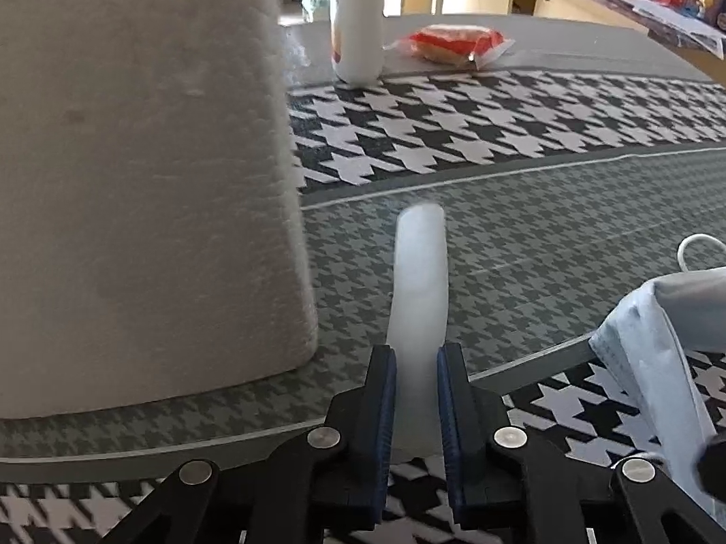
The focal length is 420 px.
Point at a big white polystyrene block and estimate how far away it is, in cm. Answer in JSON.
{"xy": [85, 129], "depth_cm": 5.3}
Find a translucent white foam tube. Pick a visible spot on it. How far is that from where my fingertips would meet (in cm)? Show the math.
Where the fingertips would meet: pixel (414, 357), depth: about 13.1 cm
Translucent white foam tube: pixel (420, 282), depth: about 15.5 cm
Forward = object depth - fingertip depth = 15.5 - 13.1 = 2.4 cm
Right of the fingertips: about 0.2 cm
Down from the fingertips: about -2.2 cm
Straight-line distance = sqrt(forward^2 + right^2 + down^2) = sqrt(2.4^2 + 0.2^2 + (-2.2)^2) = 3.3 cm
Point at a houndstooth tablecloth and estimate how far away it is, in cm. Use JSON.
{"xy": [548, 129], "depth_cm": 26.4}
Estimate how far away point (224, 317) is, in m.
0.10
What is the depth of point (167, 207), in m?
0.07
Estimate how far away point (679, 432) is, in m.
0.09
